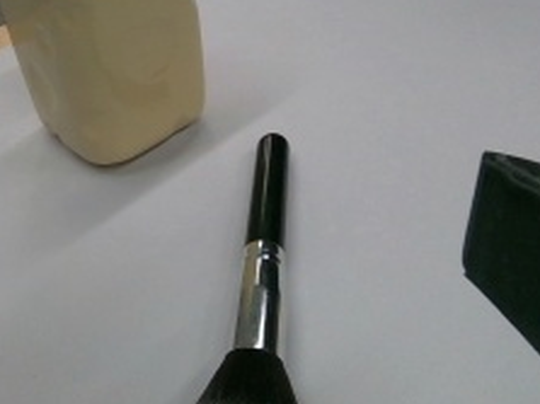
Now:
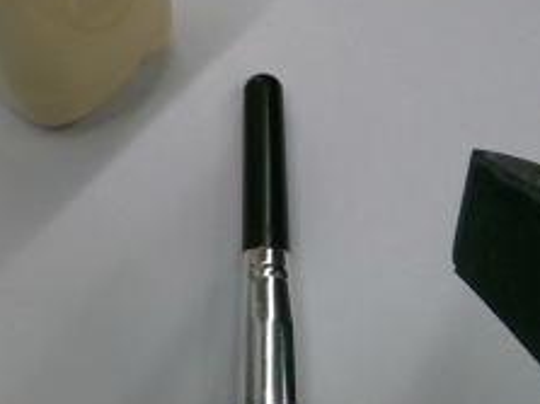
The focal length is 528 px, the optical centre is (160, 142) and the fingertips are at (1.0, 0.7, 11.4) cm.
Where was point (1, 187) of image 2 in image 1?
[52, 208]
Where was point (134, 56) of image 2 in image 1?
[172, 115]
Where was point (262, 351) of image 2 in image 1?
[250, 306]
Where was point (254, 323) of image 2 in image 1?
[246, 291]
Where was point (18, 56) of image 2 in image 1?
[85, 93]
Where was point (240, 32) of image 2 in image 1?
[261, 114]
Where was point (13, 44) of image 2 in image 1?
[84, 81]
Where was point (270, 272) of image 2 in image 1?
[262, 256]
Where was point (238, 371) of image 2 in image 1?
[230, 331]
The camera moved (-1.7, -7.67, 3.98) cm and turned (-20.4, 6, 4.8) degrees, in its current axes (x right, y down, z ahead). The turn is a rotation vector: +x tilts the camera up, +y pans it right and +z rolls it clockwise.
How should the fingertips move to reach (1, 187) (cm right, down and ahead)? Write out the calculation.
Same point in image 1: (52, 208)
Lens distortion: small
Without the rotation = (52, 208) rotated by (20.4, -6, -4.8) degrees = (-12, 28)
Parallax in y = 28 - 187 = -159 px
Pixels from centre = 28 - 142 = -114 px
Depth = (focal length * move down - pixels from centre * move ahead) / parallax = (528 * (-7.67) - (-114) * 3.98) / (-159) = (-4049.76 - (-453.72)) / (-159) = -3596.04 / (-159) = 22.6 cm
Right of the camera = (x - centre x) * depth / focal length = (1 - 160) * 22.6 / 528 = -6.8 cm
Down from the camera = (y - centre y) * depth / focal length = (187 - 142) * 22.6 / 528 = 1.9 cm
Offset = (right, down, depth) - fingertips = (-6.8, 1.9, 22.6) - (1.0, 0.7, 11.4) = (-7.8, 1.2, 11.2) cm
Between the fingers? no
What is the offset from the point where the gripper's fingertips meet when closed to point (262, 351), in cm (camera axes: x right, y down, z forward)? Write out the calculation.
Same point in image 1: (250, 306)
Lens distortion: small
Without the rotation = (250, 306) rotated by (20.4, -6, -4.8) degrees = (196, 107)
Parallax in y = 107 - 351 = -244 px
Pixels from centre = 107 - 142 = -35 px
Depth = (focal length * move down - pixels from centre * move ahead) / parallax = (528 * (-7.67) - (-35) * 3.98) / (-244) = (-4049.76 - (-139.3)) / (-244) = -3910.46 / (-244) = 16.0 cm
Right of the camera = (x - centre x) * depth / focal length = (262 - 160) * 16.0 / 528 = 3.1 cm
Down from the camera = (y - centre y) * depth / focal length = (351 - 142) * 16.0 / 528 = 6.3 cm
Offset = (right, down, depth) - fingertips = (3.1, 6.3, 16.0) - (1.0, 0.7, 11.4) = (2.1, 5.6, 4.6) cm
Between the fingers? no
